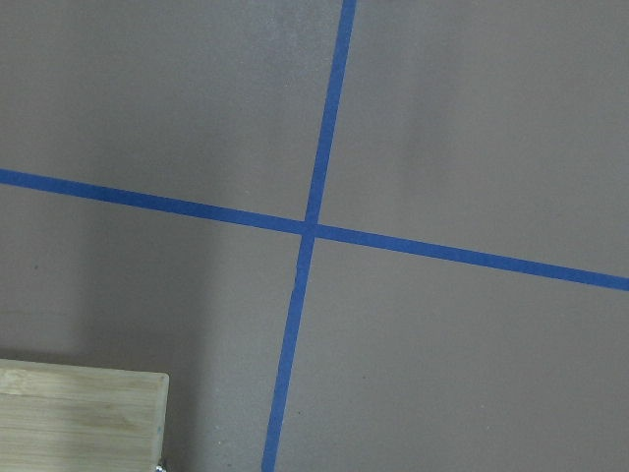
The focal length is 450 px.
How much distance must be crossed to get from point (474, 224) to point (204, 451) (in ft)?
0.875

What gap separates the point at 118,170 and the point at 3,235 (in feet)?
0.302

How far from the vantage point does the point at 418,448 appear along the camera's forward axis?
35.3 centimetres

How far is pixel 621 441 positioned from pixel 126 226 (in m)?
0.428

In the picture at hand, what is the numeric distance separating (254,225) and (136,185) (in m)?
0.089

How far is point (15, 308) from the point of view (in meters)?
0.321

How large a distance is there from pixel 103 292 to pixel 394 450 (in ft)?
0.819

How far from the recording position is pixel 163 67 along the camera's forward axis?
0.326 metres

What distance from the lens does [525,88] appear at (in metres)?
0.352

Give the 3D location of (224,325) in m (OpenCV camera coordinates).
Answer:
(-0.067, 0.068, 0.336)

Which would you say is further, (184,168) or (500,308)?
(500,308)

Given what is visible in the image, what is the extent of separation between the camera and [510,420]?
36.0 centimetres

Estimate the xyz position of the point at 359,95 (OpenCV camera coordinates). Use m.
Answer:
(0.033, -0.104, 0.340)

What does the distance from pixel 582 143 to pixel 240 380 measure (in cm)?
32.3

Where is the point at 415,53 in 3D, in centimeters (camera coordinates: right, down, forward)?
(7.6, -13.7, 34.3)

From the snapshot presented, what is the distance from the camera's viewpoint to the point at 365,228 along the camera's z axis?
1.127 ft

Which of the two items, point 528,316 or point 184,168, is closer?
point 184,168

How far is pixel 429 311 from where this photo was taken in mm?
350

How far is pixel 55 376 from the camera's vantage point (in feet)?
1.015

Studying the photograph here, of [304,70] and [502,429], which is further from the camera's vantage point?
[502,429]

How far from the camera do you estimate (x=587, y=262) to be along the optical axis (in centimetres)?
36.1
